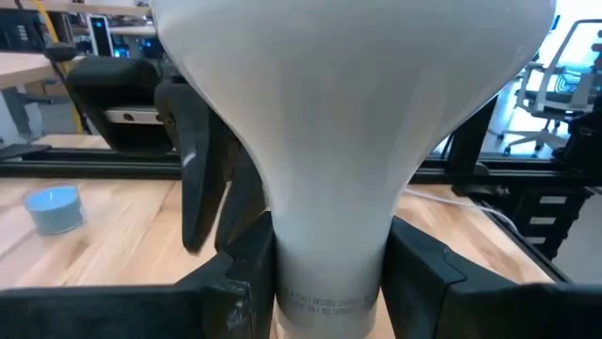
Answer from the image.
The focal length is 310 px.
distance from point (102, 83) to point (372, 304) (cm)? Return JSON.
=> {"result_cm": 16.6}
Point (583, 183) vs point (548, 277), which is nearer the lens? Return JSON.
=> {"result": "point (548, 277)"}
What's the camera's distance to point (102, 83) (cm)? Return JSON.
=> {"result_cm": 15.7}
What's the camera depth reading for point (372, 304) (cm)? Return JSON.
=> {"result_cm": 8.8}
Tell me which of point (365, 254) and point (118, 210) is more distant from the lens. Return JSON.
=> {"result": "point (118, 210)"}
